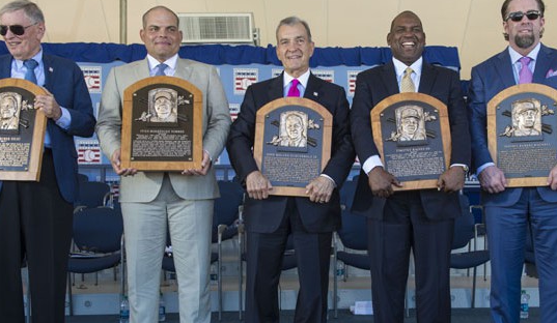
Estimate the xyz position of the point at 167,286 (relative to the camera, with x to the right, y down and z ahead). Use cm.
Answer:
(-109, 123, 698)

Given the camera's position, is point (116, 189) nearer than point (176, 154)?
No

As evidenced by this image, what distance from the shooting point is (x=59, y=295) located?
4.02 meters

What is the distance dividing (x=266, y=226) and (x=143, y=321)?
89 centimetres

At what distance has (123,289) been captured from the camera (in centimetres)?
604

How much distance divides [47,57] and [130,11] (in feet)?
33.4

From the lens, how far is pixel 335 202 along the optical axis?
4.12 metres

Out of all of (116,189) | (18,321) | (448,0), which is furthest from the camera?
(448,0)

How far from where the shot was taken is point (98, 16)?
45.7ft

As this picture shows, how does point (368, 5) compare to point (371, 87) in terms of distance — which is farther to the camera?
point (368, 5)

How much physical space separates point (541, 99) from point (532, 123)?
0.14 m

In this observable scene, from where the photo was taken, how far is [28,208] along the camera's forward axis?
391cm

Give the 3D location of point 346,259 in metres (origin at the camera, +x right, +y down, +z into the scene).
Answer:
(0.60, 0.86, 6.25)

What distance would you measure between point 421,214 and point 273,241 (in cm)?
85

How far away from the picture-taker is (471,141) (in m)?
4.18

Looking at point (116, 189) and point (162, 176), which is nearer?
point (162, 176)

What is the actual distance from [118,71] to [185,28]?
334 inches

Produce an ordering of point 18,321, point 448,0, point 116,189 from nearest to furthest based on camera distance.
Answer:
point 18,321 < point 116,189 < point 448,0

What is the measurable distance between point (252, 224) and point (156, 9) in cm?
139

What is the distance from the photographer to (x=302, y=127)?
13.3 ft

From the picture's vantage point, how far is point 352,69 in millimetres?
12225

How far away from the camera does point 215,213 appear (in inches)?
271

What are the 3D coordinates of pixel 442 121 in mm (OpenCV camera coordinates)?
(926, -226, 4015)
